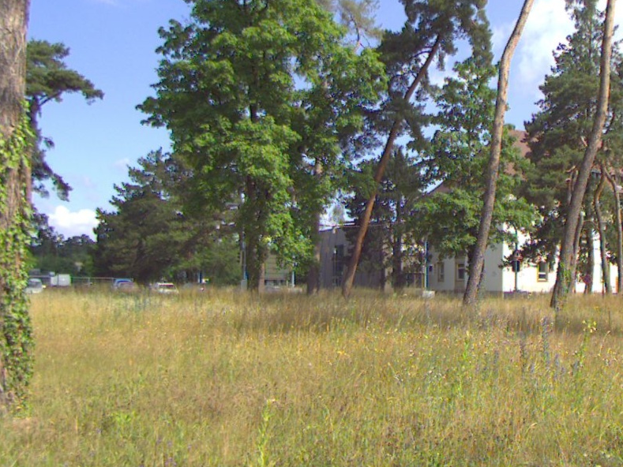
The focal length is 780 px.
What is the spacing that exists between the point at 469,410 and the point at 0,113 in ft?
14.5

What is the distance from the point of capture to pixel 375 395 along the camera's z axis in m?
7.13

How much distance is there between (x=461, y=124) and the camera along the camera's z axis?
46667mm

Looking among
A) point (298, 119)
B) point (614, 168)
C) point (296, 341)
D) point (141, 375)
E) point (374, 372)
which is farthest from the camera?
point (614, 168)

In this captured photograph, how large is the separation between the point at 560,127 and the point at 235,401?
5357 centimetres

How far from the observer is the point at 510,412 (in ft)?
20.1

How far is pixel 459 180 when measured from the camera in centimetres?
4250

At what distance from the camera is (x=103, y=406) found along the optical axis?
6.32 meters

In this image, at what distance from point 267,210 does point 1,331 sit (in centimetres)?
3177

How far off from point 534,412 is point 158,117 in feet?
130

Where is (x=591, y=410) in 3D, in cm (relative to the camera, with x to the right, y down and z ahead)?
(226, 137, 602)

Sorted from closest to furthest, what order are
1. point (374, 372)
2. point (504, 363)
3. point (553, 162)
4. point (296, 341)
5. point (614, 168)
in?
point (504, 363) → point (374, 372) → point (296, 341) → point (553, 162) → point (614, 168)

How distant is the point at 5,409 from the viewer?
6015 mm

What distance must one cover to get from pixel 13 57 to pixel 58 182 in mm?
40158

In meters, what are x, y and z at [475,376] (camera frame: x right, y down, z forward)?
(1.38, 1.16, 6.40)

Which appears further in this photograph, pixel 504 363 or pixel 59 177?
pixel 59 177

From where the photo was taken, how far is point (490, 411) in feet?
19.9

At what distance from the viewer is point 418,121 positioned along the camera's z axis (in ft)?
131

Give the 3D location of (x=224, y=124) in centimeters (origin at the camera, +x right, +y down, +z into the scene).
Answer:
(-421, -518, 3959)

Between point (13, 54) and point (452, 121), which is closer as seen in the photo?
point (13, 54)

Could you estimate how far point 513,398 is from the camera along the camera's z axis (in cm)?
690

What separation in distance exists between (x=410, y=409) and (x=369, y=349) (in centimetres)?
185

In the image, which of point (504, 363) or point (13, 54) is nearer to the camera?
point (13, 54)
